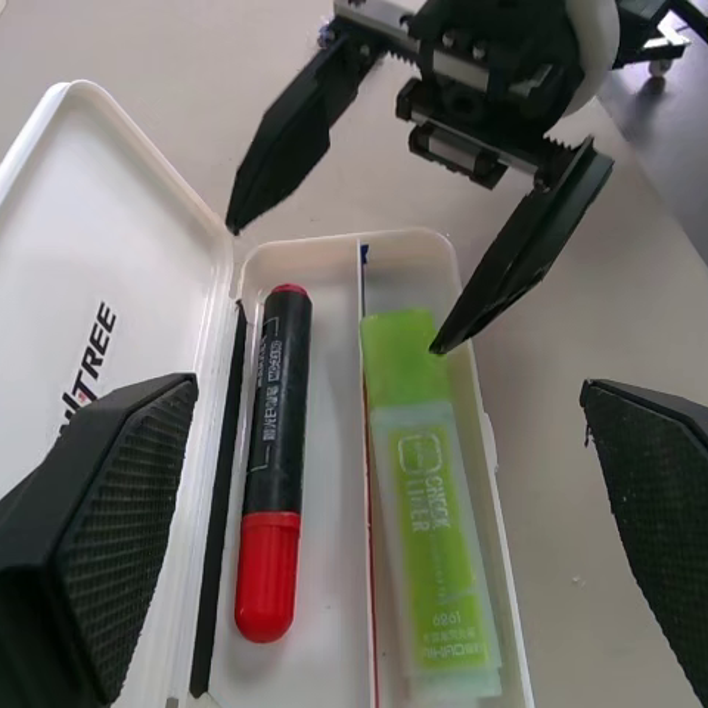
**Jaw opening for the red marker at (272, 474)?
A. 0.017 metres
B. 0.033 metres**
A

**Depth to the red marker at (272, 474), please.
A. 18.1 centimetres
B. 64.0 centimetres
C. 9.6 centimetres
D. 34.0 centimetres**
A

